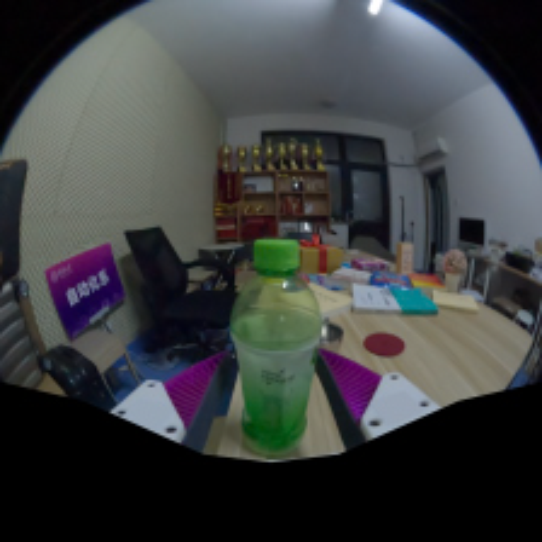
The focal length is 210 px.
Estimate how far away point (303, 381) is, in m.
0.134
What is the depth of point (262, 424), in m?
0.143
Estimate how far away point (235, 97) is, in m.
2.366
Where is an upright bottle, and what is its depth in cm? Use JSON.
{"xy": [277, 352], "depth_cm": 12.1}
